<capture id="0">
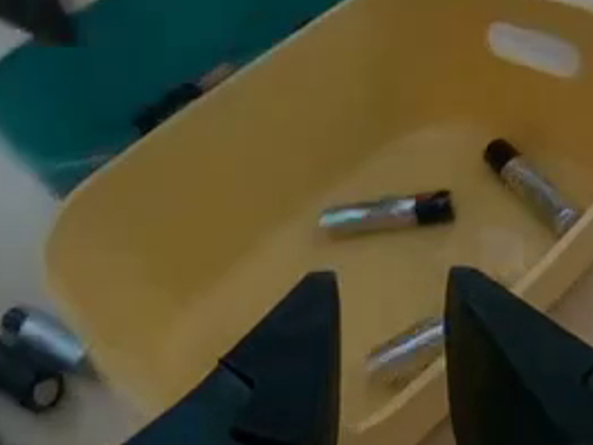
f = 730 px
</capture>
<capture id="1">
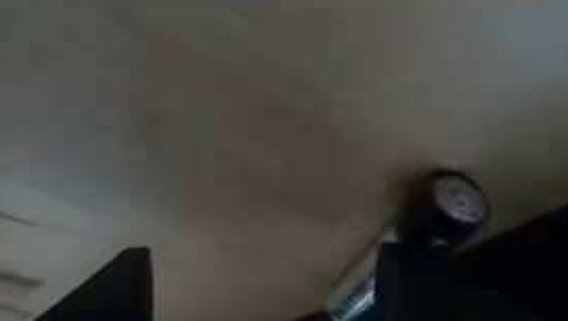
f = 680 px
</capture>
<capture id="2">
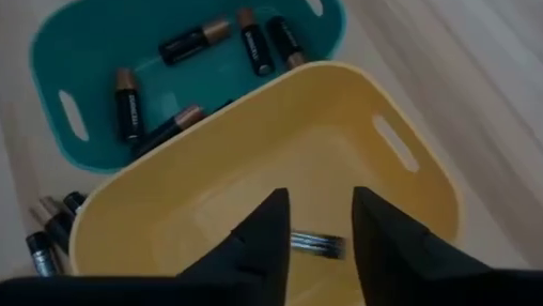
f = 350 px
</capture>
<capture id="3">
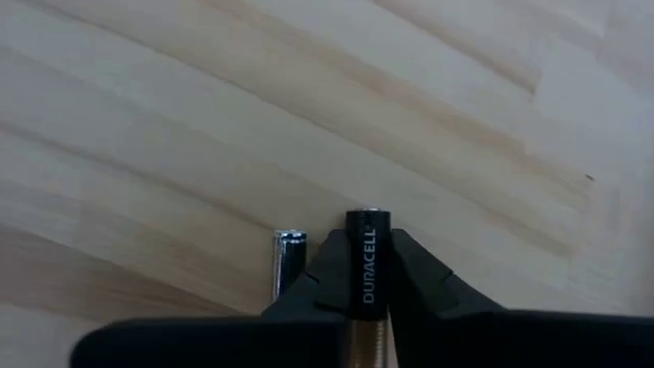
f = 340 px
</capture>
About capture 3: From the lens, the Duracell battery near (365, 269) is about 95 millimetres away.
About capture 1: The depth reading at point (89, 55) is 85 millimetres.
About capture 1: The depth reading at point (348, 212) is 119 millimetres.
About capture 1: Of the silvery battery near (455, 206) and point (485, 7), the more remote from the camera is the silvery battery near (455, 206).
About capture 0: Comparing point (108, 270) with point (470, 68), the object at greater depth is point (470, 68).
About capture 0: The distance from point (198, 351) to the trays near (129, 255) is 38 millimetres.
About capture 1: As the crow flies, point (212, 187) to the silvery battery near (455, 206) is 38 millimetres.
